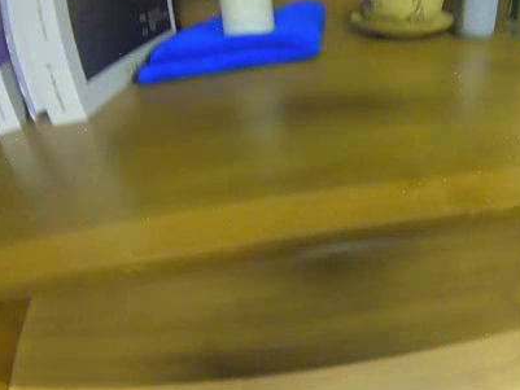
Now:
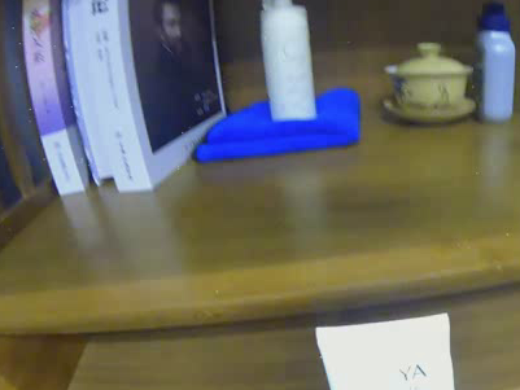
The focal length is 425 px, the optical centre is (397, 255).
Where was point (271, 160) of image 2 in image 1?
[220, 77]
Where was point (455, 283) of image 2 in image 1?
[424, 225]
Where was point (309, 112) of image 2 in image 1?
[266, 26]
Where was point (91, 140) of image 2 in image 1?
[25, 75]
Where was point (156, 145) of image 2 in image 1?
[91, 72]
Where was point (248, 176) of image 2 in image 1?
[194, 96]
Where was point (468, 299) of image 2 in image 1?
[437, 233]
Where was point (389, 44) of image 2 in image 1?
out of view
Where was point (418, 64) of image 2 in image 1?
out of view
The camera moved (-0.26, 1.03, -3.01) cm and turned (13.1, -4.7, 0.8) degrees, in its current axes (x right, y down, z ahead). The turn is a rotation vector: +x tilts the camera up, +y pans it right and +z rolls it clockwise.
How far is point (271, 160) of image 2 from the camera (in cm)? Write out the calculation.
Match in image 1: (220, 77)
Lens distortion: too large to triangulate
Depth ≈ 30.7 cm
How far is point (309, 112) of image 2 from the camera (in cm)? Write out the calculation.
Match in image 1: (266, 26)
Lens distortion: too large to triangulate
Depth ≈ 35.5 cm
